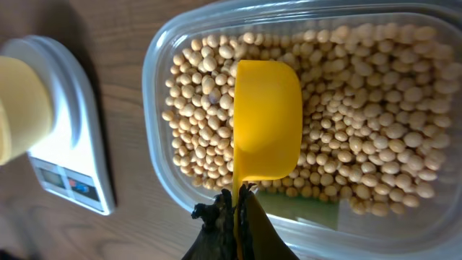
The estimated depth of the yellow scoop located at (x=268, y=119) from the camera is 10.1 centimeters.
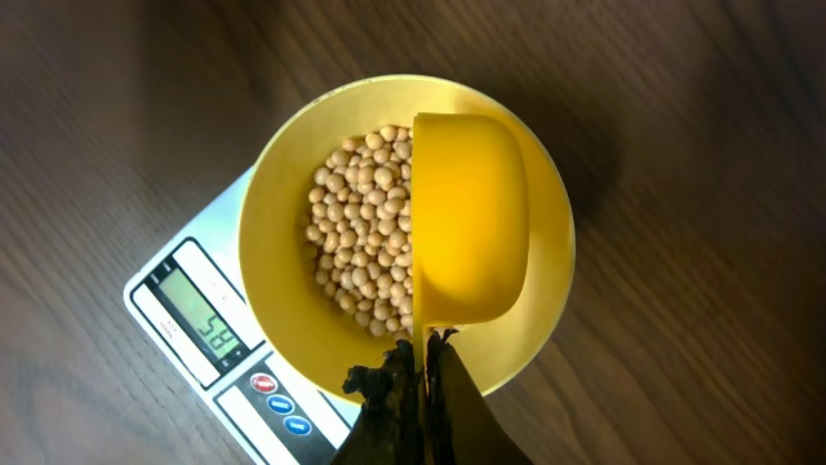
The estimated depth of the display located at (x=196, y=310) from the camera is 22.1 centimeters.
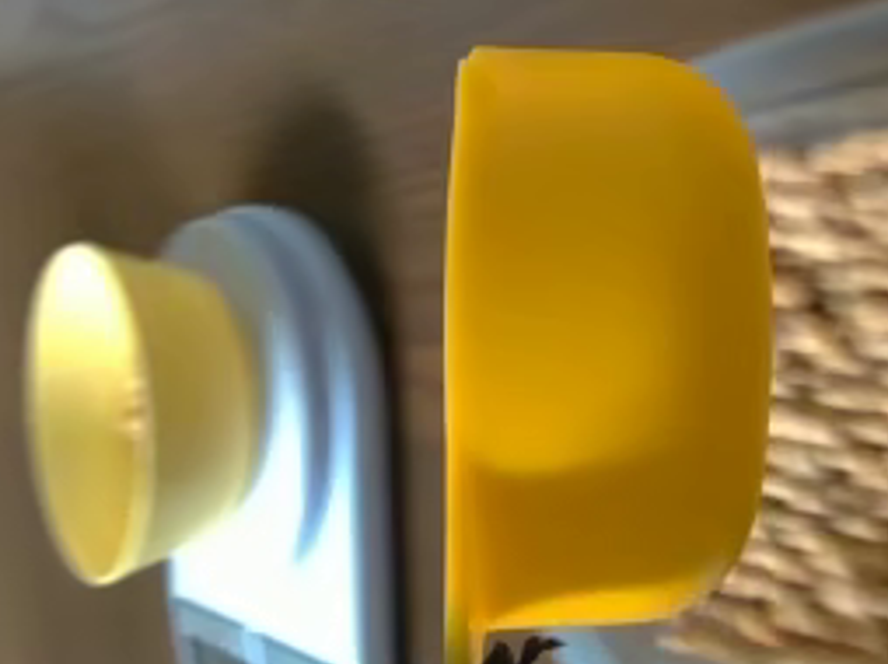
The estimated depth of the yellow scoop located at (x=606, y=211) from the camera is 10.2 centimeters.
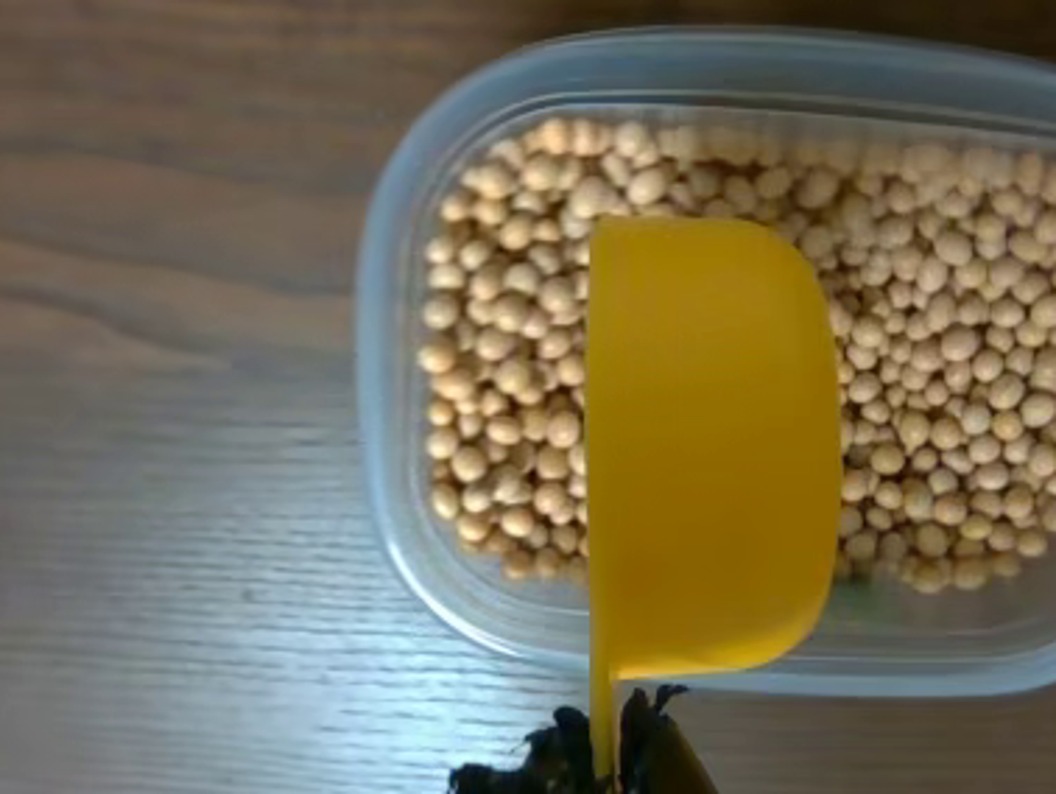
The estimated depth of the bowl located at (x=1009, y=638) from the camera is 18.4 centimeters.
